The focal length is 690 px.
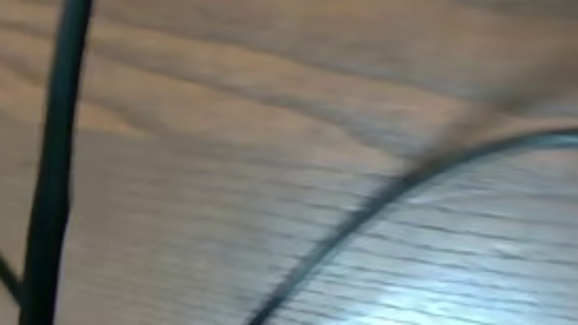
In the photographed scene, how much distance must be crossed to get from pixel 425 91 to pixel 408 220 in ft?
0.123

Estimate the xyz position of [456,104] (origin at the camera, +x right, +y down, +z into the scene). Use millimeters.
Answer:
(47, -16, 188)

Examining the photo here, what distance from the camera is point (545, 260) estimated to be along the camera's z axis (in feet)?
0.599

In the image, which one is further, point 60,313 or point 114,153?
point 60,313

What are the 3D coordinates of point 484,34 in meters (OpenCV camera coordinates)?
(0.052, -0.034, 0.182)

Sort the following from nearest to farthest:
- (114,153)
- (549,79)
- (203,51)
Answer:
(549,79) < (203,51) < (114,153)

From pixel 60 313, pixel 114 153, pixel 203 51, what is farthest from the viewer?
pixel 60 313

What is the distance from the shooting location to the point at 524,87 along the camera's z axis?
179 millimetres

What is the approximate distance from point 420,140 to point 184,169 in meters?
0.083

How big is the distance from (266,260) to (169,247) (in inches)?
1.53

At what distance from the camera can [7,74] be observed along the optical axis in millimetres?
264

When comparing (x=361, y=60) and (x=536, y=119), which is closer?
(x=536, y=119)

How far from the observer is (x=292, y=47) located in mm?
209

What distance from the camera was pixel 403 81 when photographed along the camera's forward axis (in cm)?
19.4

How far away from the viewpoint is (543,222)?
0.182 meters

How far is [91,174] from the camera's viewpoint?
25.3cm

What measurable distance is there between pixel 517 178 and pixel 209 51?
10.3 centimetres

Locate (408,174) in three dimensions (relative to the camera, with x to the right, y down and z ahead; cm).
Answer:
(3.5, 0.4, 19.7)

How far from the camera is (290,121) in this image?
0.213 metres

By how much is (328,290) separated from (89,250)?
9.7 cm

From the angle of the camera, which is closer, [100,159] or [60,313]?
[100,159]

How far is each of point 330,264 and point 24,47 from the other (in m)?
0.139

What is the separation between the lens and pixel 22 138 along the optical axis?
265 millimetres
